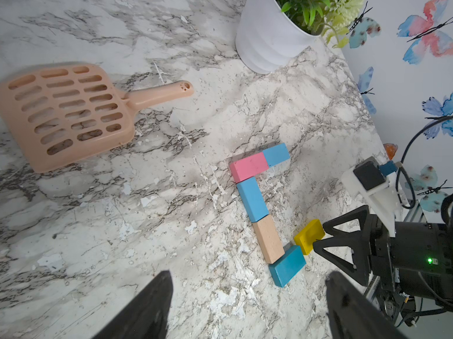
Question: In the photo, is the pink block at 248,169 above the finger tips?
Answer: Yes.

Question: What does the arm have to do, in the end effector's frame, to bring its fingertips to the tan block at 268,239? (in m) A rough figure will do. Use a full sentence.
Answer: It's 0.03 metres to the right, 0.13 metres down and 0.15 metres forward in the gripper's frame.

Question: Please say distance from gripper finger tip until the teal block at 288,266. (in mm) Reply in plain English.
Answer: Straight-line range from the fingertips to the teal block at 288,266: 224 millimetres.

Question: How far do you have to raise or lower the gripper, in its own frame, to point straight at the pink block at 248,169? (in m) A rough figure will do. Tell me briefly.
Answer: The gripper should go 0.05 metres down.

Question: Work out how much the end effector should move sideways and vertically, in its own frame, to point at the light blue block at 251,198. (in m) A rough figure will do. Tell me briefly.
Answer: Move 0.01 metres to the right and 0.08 metres down.

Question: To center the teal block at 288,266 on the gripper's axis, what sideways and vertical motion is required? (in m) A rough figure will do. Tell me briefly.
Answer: Shift 0.06 metres to the right and 0.17 metres down.

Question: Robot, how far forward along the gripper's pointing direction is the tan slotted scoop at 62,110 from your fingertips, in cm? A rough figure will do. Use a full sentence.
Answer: The forward offset of the tan slotted scoop at 62,110 from the gripper's fingertips along the approach axis is 13 centimetres.

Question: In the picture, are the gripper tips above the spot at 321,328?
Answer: Yes.

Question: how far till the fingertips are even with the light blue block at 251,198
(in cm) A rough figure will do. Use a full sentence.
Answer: To be level with the light blue block at 251,198, the gripper must still advance 18 centimetres.

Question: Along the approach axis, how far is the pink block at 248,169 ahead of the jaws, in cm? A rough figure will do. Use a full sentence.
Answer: The remaining forward travel before the fingers are even with the pink block at 248,169 is 20 centimetres.

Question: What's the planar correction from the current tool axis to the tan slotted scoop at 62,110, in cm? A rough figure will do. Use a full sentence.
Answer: Move the gripper 18 centimetres to the left and 5 centimetres up.

